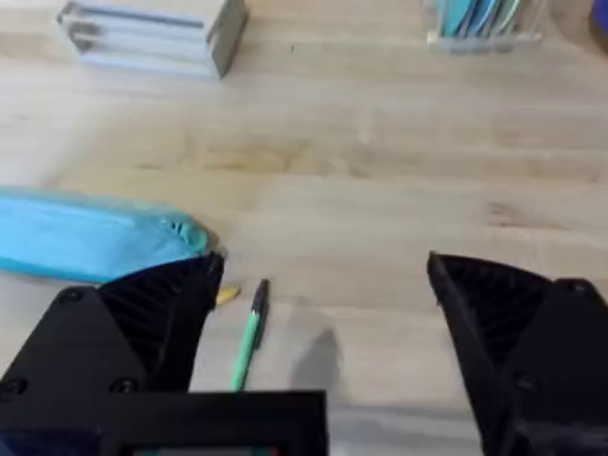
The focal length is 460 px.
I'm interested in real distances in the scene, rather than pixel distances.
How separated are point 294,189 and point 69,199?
206 millimetres

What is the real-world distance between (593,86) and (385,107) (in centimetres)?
22.8

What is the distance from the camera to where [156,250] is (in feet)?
1.318

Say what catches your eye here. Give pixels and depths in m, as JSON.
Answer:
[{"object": "green pen", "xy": [250, 335], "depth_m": 0.419}]

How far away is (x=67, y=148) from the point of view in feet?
1.723

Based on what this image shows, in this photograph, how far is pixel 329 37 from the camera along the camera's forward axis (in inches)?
21.87

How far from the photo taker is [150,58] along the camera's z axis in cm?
55.3

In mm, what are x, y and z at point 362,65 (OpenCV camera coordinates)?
(69, -190, 534)

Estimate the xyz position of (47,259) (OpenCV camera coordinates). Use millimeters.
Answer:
(-233, 28, 432)

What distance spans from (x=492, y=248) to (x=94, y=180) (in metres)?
0.416

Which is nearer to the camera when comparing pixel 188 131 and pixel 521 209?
pixel 521 209

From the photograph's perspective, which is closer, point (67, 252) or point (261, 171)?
point (67, 252)

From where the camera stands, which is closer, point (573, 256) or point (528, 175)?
point (573, 256)

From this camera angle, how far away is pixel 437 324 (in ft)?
1.358

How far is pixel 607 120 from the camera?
1.559ft

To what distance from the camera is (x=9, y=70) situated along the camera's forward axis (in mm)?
579

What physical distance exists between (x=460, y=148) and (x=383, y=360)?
232 mm

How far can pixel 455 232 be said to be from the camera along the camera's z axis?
1.457 ft
